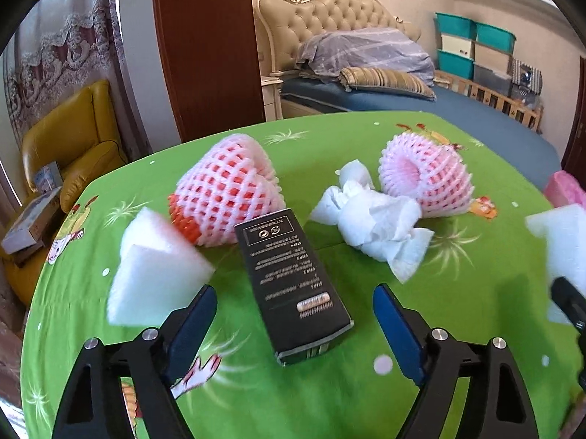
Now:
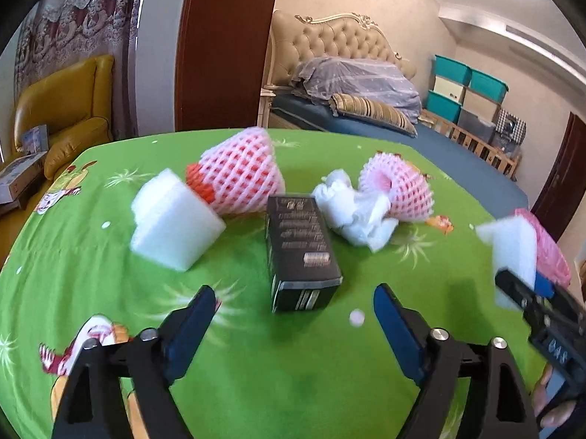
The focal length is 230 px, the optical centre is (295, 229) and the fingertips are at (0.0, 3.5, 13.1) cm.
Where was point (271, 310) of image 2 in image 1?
[278, 364]
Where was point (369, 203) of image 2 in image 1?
[391, 214]
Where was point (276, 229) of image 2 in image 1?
[255, 274]
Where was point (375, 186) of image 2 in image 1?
[399, 176]
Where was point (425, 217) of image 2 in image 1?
[465, 208]
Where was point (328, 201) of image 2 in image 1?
[339, 212]
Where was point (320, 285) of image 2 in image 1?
[328, 339]
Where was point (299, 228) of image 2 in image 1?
[281, 265]
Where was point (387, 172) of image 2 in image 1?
[412, 158]
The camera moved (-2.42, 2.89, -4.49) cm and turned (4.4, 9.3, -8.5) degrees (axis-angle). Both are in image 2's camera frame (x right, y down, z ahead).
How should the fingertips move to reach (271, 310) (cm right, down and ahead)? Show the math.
Match in image 1: (278, 364)
Lens distortion: too large to triangulate
Estimated depth ≈ 15.3 cm
Right of the camera ≈ -1.7 cm
Down from the camera ≈ 5.7 cm
Offset = (right, down, depth) − fingertips = (-1.7, 5.7, 15.3) − (0.0, 3.5, 13.1) = (-1.7, 2.2, 2.2) cm
If I closed now, would that point be between the fingertips? no
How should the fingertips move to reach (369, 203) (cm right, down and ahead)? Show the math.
Match in image 1: (391, 214)
Lens distortion: small
Without the rotation = (391, 214) rotated by (-4.4, -9.3, 8.5) degrees = (350, 243)
Shift in y = 243 − 203 = 40 px
Pixels from centre = 243 − 229 = 14 px
Depth = (focal length × move down − pixels from centre × move ahead) / shift = (230 × 2.89 − 14 × (-4.49)) / 40 = (664.7 − (-62.86)) / 40 = 727.56 / 40 = 18.2 cm
Right of the camera ≈ 6.1 cm
Down from the camera ≈ -2.1 cm
Offset = (right, down, depth) − fingertips = (6.1, -2.1, 18.2) − (0.0, 3.5, 13.1) = (6.1, -5.6, 5.1) cm
If I closed now, would that point be between the fingertips? no
